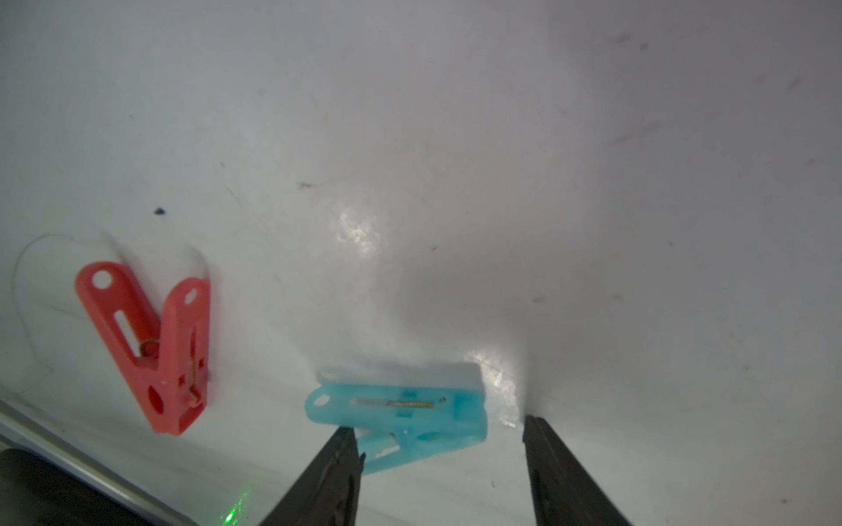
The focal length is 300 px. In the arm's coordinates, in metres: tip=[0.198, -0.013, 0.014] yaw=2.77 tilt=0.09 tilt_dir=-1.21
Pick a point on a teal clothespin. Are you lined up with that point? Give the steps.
Teal clothespin: pixel (422, 422)
Where the gripper would land: (431, 427)
Gap right in the picture: about -0.004 m
Gap up in the picture: about 0.002 m
Picture right, in the arm's axes = (cos(yaw), sin(yaw)) = (cos(2.77), sin(2.77)) = (-0.932, 0.363)
Picture up, in the arm's axes = (-sin(yaw), cos(yaw)) = (-0.363, -0.932)
Move = gap right * picture right + gap up * picture up = -0.004 * (-0.932, 0.363) + 0.002 * (-0.363, -0.932) = (0.003, -0.003) m
Target = tip + move = (0.198, -0.013) + (0.003, -0.003) = (0.201, -0.016) m
Distance to move = sqrt(0.003^2 + (-0.003)^2) = 0.004 m
Lined up (within 0.02 m)? 0.004 < 0.02, so yes
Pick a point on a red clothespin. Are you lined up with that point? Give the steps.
Red clothespin: pixel (165, 367)
Where the gripper would land: (431, 427)
Gap right in the picture: about -0.079 m
Gap up in the picture: about 0.023 m
Picture right, in the arm's axes = (cos(yaw), sin(yaw)) = (cos(2.77), sin(2.77)) = (-0.932, 0.363)
Picture up, in the arm's axes = (-sin(yaw), cos(yaw)) = (-0.363, -0.932)
Move = gap right * picture right + gap up * picture up = -0.079 * (-0.932, 0.363) + 0.023 * (-0.363, -0.932) = (0.065, -0.050) m
Target = tip + move = (0.198, -0.013) + (0.065, -0.050) = (0.263, -0.063) m
Distance to move = sqrt(0.065^2 + (-0.050)^2) = 0.082 m
Lined up (within 0.02 m)? 0.082 >= 0.02, so no
